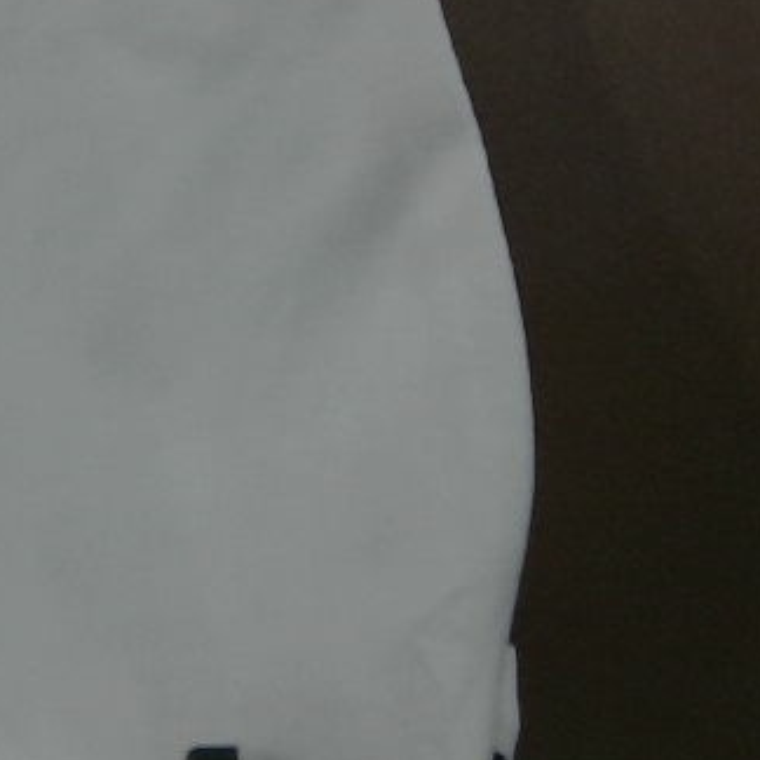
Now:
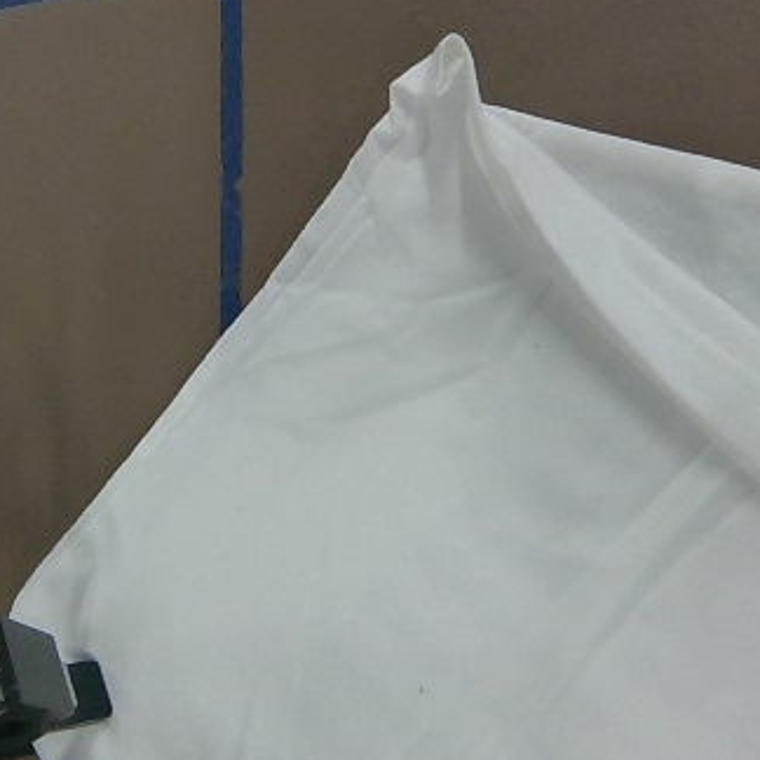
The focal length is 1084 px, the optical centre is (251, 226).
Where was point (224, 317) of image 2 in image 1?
out of view
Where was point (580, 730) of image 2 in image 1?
out of view
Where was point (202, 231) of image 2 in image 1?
out of view
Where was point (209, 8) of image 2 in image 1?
out of view
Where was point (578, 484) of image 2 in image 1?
out of view
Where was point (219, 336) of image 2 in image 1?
out of view
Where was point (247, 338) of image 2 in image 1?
out of view
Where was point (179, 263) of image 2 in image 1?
out of view
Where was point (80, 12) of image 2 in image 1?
out of view
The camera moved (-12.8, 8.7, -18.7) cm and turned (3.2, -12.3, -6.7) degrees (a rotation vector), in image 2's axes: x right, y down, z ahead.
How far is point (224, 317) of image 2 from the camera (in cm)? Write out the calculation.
Match in image 1: out of view, so can't triangulate
Depth: about 43.2 cm
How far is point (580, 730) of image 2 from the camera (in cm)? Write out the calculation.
Match in image 1: out of view, so can't triangulate
Depth: about 34.8 cm
